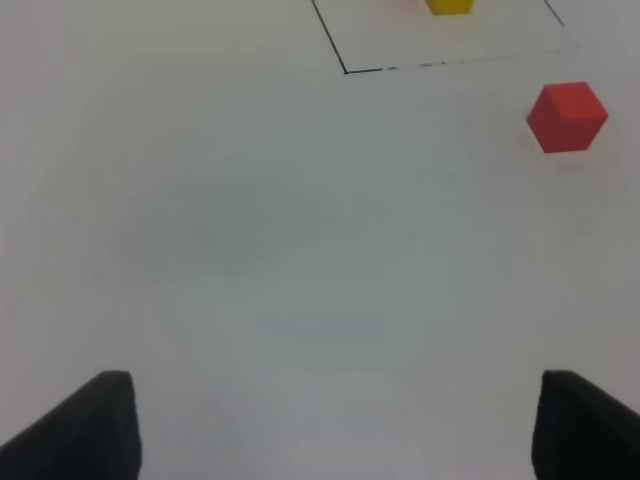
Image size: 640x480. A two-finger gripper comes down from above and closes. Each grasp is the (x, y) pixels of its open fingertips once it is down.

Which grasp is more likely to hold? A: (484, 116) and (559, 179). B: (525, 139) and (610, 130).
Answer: B

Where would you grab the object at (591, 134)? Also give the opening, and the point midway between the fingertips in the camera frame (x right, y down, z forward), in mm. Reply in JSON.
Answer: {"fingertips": [[533, 93], [604, 154]], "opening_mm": 80, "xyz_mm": [206, -94, 507]}

